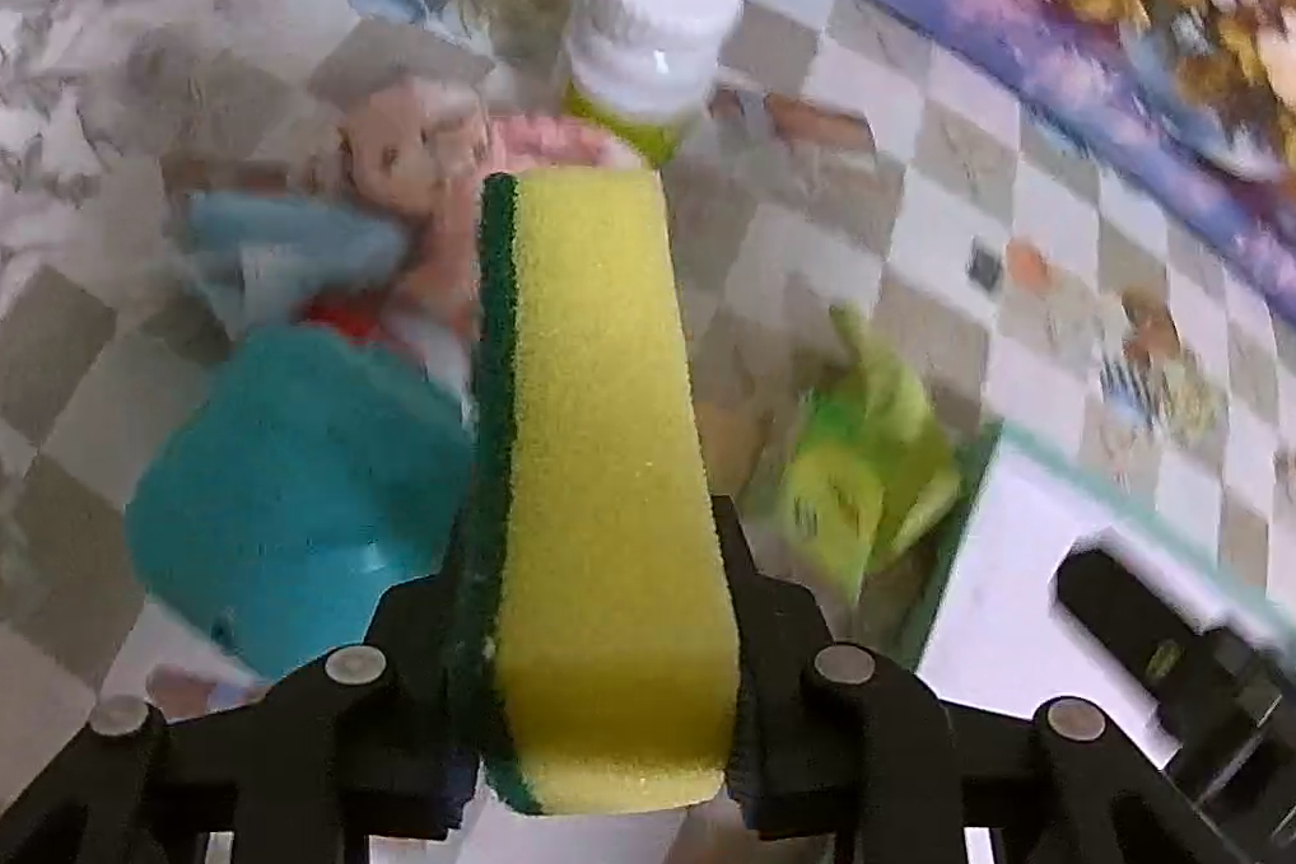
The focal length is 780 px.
What is the distance between the camera and the teal cloth at (320, 476)?
Estimated at 0.171 meters.
How wide do my fingers need to spread to hold the yellow sponge?
roughly 0.027 meters
Q: distance between the teal cloth at (320, 476) and the yellow sponge at (595, 659)?
Estimated: 0.113 meters.
